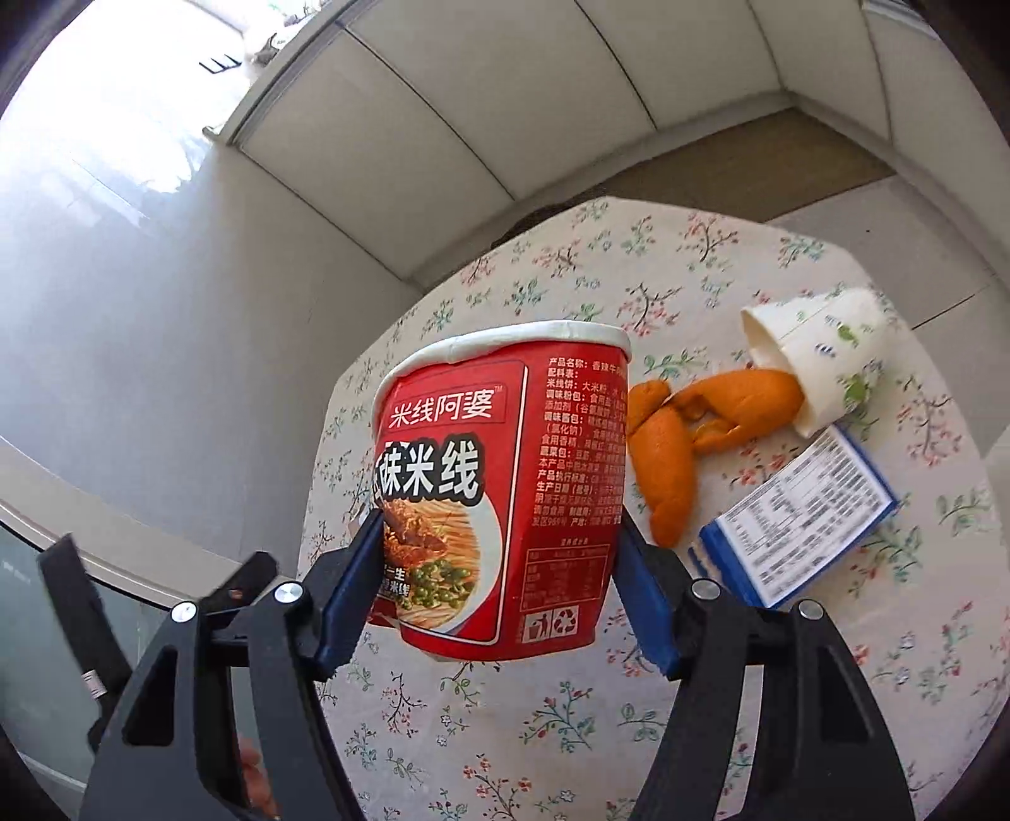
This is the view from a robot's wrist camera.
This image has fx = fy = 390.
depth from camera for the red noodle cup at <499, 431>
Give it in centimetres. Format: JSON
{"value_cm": 9.2}

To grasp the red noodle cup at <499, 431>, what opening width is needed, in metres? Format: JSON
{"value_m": 0.068}

